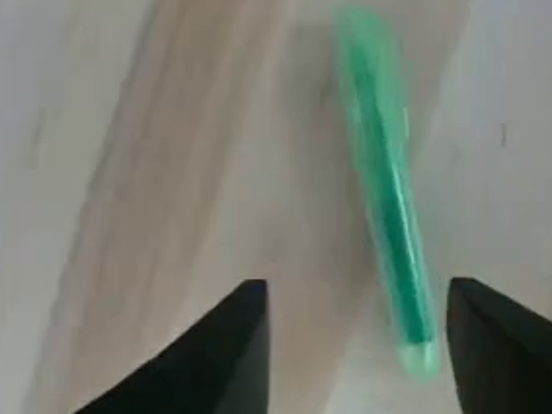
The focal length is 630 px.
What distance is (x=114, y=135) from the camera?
0.548 feet

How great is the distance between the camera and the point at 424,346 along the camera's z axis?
5.95 inches

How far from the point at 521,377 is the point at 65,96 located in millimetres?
134

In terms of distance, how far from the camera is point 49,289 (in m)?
0.170

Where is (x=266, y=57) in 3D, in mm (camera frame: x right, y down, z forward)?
(-2, -37, 160)

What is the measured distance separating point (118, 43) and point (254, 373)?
0.357 feet

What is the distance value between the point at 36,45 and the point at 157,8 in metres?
0.034

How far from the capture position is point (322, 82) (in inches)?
6.18

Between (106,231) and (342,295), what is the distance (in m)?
0.063

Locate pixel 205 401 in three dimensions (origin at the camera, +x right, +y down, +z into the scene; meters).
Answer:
(-0.007, 0.020, 0.068)

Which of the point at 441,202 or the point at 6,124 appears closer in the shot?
the point at 441,202

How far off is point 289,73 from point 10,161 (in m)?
0.078

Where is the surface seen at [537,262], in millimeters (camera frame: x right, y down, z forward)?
(62, 13, 147)

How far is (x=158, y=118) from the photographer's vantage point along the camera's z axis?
0.165 metres

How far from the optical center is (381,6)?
0.155 metres

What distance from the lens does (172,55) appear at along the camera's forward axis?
164 mm

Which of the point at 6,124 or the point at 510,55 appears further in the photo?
the point at 6,124

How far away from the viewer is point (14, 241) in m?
0.172

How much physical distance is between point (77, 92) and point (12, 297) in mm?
56

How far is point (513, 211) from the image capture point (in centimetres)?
14.8

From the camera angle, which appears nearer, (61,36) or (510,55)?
(510,55)
